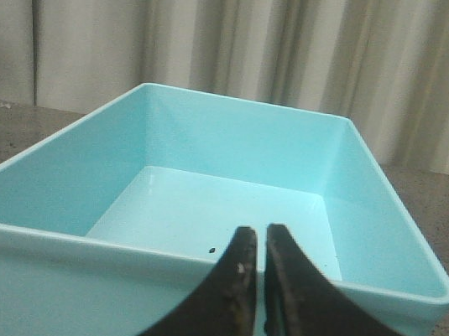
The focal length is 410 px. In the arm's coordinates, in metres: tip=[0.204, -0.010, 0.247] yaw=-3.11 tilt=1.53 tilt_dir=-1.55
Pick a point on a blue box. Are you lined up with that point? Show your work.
Blue box: at (112, 212)
Going straight down, the gripper lands: below the picture
Gap right in the picture ≈ -0.103 m
Gap up in the picture ≈ 0.244 m
Picture right, in the arm's axes = (cos(yaw), sin(yaw)) = (cos(-3.11), sin(-3.11)) = (-1.000, -0.032)
Picture up, in the arm's axes = (-sin(yaw), cos(yaw)) = (0.032, -1.000)
Move = gap right · picture right + gap up · picture up = -0.103 · (-1.000, -0.032) + 0.244 · (0.032, -1.000) = (0.111, -0.241) m
Target = tip + move = (0.204, -0.010) + (0.111, -0.241) = (0.315, -0.251) m
Length of the move = √(0.111² + (-0.241)²) = 0.265 m
Lined up (within 0.02 m)? 0.265 ≥ 0.02, so no
